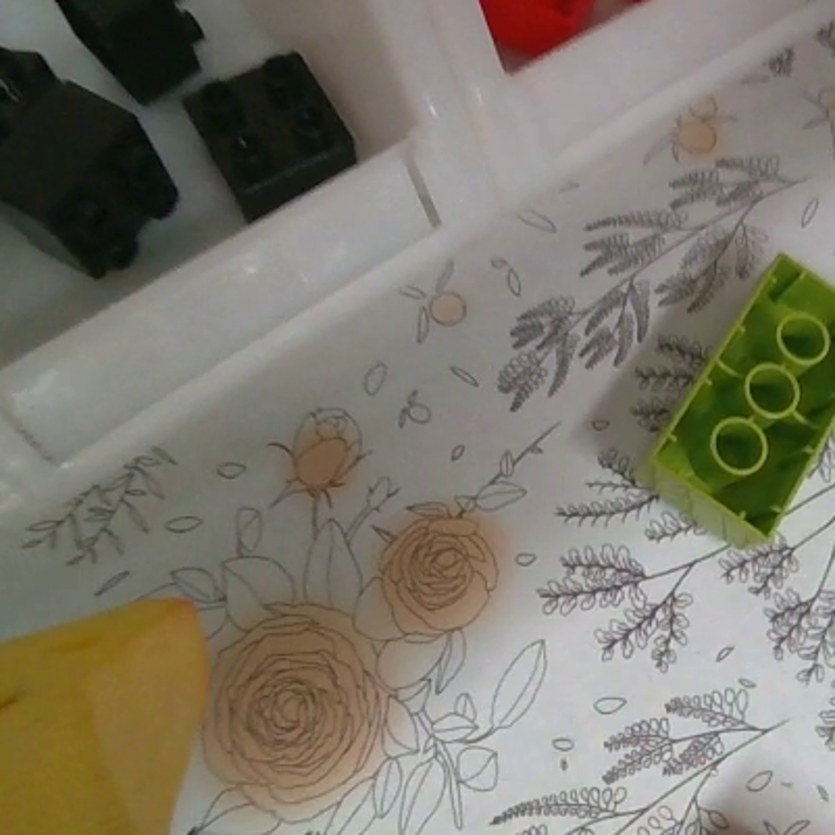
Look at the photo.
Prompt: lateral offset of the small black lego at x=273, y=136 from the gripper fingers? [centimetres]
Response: left: 6.6

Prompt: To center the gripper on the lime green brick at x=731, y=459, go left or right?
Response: right

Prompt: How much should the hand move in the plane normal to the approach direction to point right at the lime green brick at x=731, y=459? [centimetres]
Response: right: 4.3, down: 3.5

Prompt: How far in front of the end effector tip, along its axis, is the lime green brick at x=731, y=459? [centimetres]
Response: 8.6

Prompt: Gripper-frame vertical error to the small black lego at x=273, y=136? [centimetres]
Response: up: 3.0

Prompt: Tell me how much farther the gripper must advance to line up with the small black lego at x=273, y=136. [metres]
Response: 0.129

